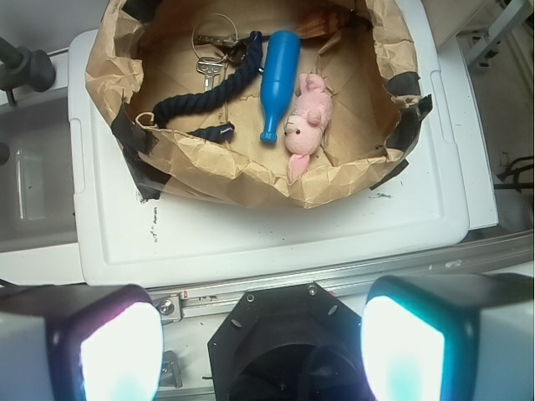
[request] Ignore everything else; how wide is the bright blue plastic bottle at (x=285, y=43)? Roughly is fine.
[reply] 3 cm
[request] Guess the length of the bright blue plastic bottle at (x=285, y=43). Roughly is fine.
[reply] 12 cm
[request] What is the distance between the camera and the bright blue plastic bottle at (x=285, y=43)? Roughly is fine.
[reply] 27 cm
